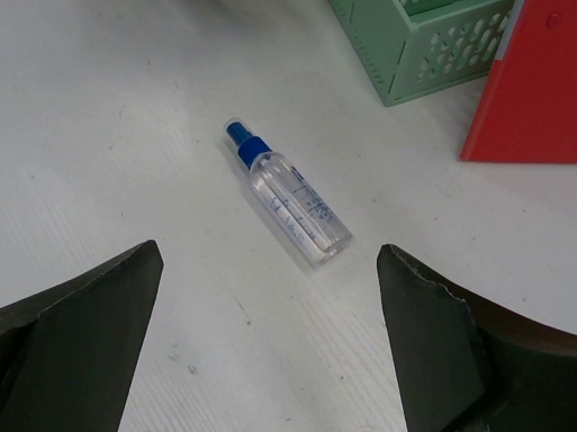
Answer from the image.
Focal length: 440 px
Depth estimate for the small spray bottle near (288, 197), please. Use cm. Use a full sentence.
The estimated depth of the small spray bottle near (288, 197) from the camera is 32.9 centimetres.
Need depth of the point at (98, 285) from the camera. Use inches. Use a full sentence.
The range from the camera to the point at (98, 285) is 4.1 inches.
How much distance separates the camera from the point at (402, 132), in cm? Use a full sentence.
From the lens, the point at (402, 132) is about 36.2 centimetres away.
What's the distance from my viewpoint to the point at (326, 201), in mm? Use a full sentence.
In this image, the depth of the point at (326, 201) is roughly 341 millimetres.
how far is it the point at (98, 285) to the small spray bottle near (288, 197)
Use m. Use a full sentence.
The 3D distance between the point at (98, 285) and the small spray bottle near (288, 197) comes to 0.232 metres.
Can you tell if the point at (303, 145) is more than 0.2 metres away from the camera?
Yes.
